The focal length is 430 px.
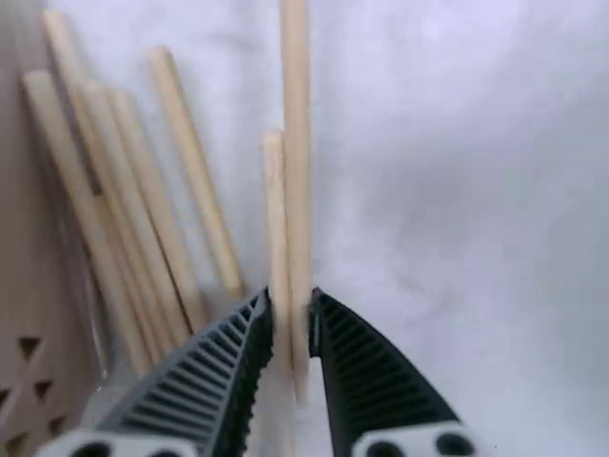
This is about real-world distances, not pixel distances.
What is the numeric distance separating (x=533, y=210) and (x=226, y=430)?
0.110 m

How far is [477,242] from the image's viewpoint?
0.140 metres

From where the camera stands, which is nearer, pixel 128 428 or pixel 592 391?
pixel 128 428

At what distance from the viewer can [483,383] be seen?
18.0 cm

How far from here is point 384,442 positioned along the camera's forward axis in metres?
0.075

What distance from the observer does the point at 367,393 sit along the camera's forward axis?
9.3cm

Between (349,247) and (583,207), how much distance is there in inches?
2.91

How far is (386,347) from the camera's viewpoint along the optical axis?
104mm

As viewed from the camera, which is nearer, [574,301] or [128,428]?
[128,428]

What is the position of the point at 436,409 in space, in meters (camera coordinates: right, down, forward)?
(0.028, 0.037, 0.086)

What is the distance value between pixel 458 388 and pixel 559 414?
60mm

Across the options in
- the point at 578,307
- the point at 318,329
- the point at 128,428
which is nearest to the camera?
the point at 128,428

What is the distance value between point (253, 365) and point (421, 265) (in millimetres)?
67

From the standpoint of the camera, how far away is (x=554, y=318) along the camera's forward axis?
162 millimetres

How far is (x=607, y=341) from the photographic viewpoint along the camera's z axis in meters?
0.172

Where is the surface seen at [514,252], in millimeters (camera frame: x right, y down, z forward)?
(72, 10, 143)

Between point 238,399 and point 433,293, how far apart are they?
84 millimetres

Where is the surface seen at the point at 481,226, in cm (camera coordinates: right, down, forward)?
(5.9, 0.1, 13.6)

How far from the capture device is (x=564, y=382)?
7.27 inches

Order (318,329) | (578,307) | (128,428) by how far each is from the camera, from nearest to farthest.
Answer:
(128,428)
(318,329)
(578,307)

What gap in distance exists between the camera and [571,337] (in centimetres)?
16.9
